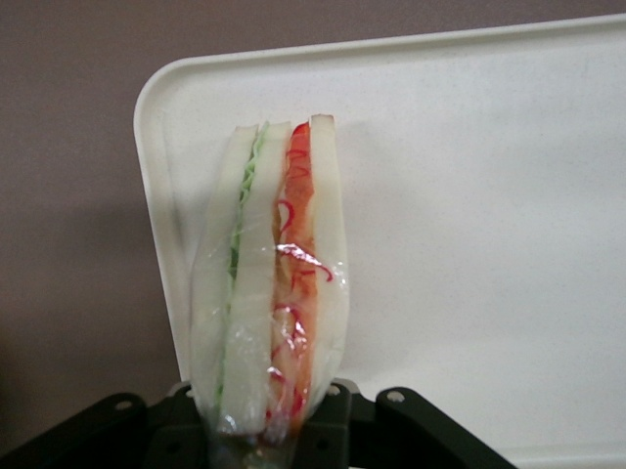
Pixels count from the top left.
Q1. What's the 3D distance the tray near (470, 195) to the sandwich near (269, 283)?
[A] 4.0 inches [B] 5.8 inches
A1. [B]

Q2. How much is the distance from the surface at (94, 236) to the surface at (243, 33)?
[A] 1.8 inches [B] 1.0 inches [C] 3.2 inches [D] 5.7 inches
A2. [D]

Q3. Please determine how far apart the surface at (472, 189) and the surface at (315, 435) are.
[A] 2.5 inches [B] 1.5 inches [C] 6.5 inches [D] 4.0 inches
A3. [C]

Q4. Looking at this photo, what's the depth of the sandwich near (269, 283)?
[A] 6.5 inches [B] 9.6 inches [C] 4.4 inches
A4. [C]

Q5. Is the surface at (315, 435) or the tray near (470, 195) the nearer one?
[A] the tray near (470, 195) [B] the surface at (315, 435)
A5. [B]

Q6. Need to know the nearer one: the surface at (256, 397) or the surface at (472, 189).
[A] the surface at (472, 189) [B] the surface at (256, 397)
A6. [B]

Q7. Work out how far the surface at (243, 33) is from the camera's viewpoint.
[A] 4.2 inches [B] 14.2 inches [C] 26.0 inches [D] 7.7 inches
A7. [D]

